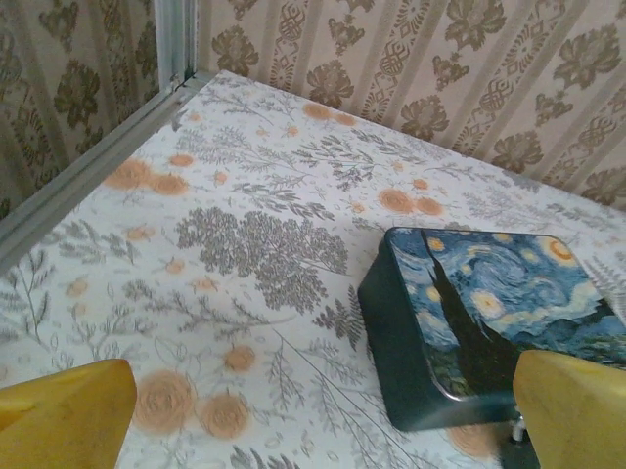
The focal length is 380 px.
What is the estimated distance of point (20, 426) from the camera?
0.06 metres

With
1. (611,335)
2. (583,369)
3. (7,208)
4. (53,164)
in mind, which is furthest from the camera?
(53,164)

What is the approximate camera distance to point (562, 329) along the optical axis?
0.26 metres

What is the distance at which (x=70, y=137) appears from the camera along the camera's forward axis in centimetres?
41.0

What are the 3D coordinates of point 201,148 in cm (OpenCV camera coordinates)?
(-12.5, -9.5, 41.6)

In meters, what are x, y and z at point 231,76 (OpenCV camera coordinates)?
(-0.120, -0.223, 0.534)

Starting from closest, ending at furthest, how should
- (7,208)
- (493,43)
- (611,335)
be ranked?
(611,335) → (7,208) → (493,43)

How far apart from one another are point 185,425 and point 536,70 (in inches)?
20.90

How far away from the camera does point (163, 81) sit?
542 millimetres

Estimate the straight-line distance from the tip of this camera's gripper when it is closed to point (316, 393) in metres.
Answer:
0.19

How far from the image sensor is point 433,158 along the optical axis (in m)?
0.52

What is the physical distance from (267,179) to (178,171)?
0.09 metres

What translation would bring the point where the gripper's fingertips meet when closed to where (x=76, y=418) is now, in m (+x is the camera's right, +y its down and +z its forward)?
(-0.049, 0.002, -0.020)

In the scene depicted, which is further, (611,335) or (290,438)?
(611,335)

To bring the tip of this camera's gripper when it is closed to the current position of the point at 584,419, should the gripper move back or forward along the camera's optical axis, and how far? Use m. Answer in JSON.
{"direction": "back", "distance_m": 0.023}

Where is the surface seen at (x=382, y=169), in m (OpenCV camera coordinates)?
(0.082, -0.081, 0.470)

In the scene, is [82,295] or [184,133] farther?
[184,133]

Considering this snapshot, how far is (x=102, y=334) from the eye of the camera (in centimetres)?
25.9

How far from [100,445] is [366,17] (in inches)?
20.19

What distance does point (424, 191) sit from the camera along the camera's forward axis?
1.508ft

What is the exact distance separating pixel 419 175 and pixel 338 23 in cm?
21.9

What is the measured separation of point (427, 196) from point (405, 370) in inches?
10.21

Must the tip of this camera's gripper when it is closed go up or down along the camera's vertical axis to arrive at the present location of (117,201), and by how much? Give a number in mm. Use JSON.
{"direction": "up", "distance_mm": 64}

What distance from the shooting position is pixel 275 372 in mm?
270

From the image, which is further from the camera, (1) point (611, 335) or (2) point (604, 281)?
(2) point (604, 281)

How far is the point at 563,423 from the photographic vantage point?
7.6 centimetres

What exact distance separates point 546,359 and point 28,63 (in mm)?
430
